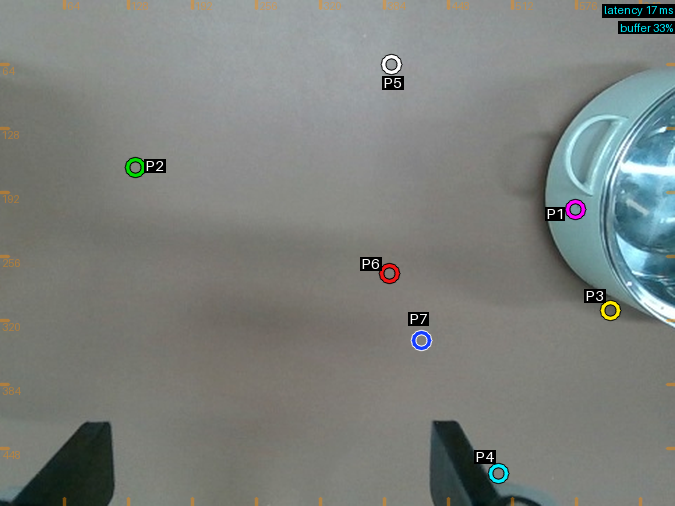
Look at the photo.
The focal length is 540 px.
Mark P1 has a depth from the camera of 52.4 cm.
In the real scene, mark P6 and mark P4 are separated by 29.0 cm, point to point.
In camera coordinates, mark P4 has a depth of 68.4 cm.
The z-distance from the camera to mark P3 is 64.5 cm.
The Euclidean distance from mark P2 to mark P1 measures 45.4 cm.
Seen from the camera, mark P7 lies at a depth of 64.1 cm.
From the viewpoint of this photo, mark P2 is 57.9 cm away.
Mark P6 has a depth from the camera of 62.1 cm.
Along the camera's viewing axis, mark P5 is 56.9 cm out.
